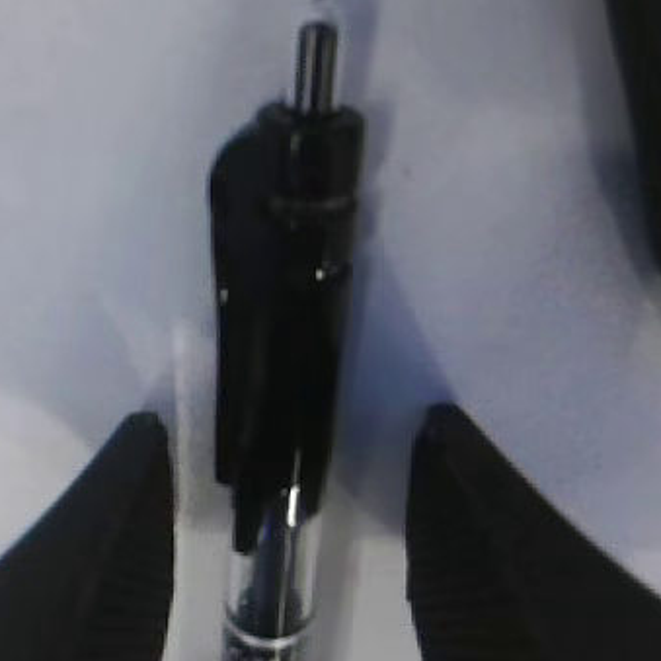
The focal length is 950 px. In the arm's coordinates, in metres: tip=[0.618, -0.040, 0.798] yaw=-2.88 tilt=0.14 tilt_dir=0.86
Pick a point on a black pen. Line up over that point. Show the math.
Black pen: at (287, 394)
Where the gripper would land: (285, 438)
Gap right in the image ≈ 0.001 m
Gap up in the image ≈ 0.013 m
Image right, in the arm's axes = (cos(yaw), sin(yaw)) = (cos(-2.88), sin(-2.88)) = (-0.966, -0.259)
Image up, in the arm's axes = (-sin(yaw), cos(yaw)) = (0.259, -0.966)
Move = gap right · image right + gap up · image up = 0.001 · (-0.966, -0.259) + 0.013 · (0.259, -0.966) = (0.002, -0.013) m
Target = tip + move = (0.618, -0.040) + (0.002, -0.013) = (0.620, -0.053) m
Distance to move = √(0.002² + (-0.013)²) = 0.013 m
Lined up already (within 0.02 m)? 0.013 < 0.02, so yes
